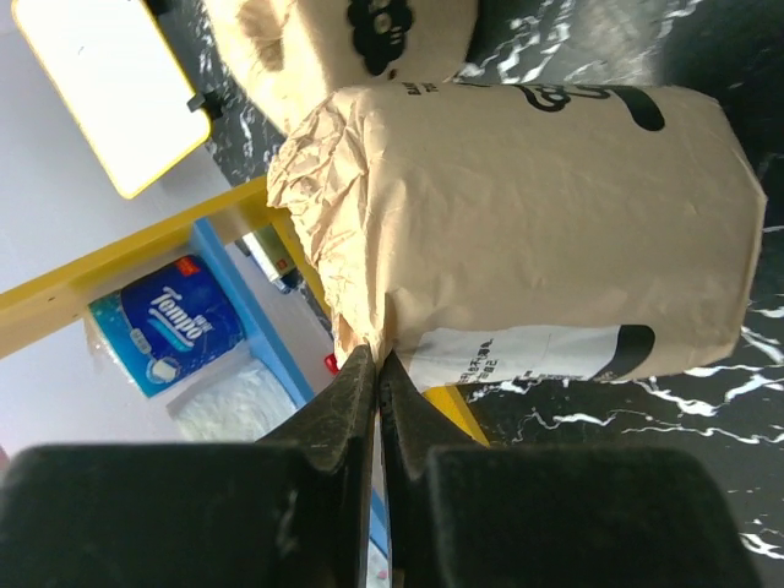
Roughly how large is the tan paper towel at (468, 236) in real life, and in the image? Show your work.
Actual span ~ 13.4 cm
Edge pixels: (299, 236), (760, 236)
Span in pixels = 760 - 299 = 461 px
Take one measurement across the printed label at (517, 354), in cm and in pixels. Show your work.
Actual span ~ 7.2 cm
Edge pixels: (411, 361), (652, 346)
Span in pixels = sqrt((652 - 411)**2 + (361 - 346)**2) = 241 px
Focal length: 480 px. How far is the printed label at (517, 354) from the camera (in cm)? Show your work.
Depth = focal length * actual span / span in pixels = 480 * 7.2 / 241 = 14.3 cm
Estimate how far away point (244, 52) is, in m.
0.256
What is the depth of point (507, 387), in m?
0.434
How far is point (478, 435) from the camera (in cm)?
51.3
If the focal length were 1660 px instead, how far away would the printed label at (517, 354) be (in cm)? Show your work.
Depth = focal length * actual span / span in pixels = 1660 * 7.2 / 241 = 49.6 cm
